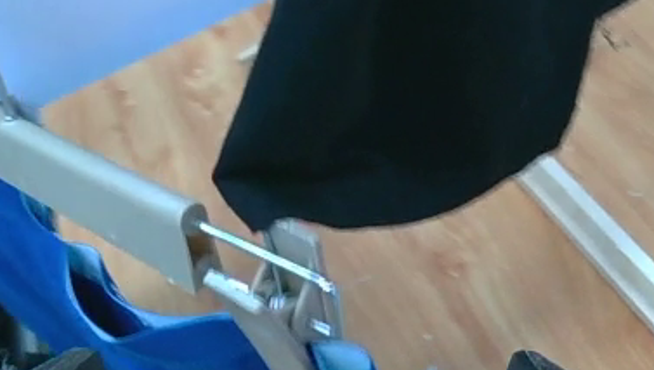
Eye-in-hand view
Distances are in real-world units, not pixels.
Question: The spot at (x=108, y=290) to the spot at (x=47, y=32), how far?
Answer: around 0.584 m

Question: Measure how far the spot at (x=122, y=198) and the spot at (x=63, y=58) are from each other.
Answer: around 0.640 m

Question: How far from the camera would you say the spot at (x=108, y=290) is?
Answer: around 0.271 m

Question: Relative to the camera, is the spot at (x=47, y=32) nearer than the spot at (x=554, y=231)?
Answer: nope

Question: What's the camera's distance to the spot at (x=122, y=198)?
Answer: around 0.216 m

Question: How far back from the lens is the spot at (x=139, y=28)?
Answer: around 0.808 m

Question: Does the camera see the spot at (x=502, y=261) from a shorter distance than the spot at (x=63, y=58)?
Answer: yep

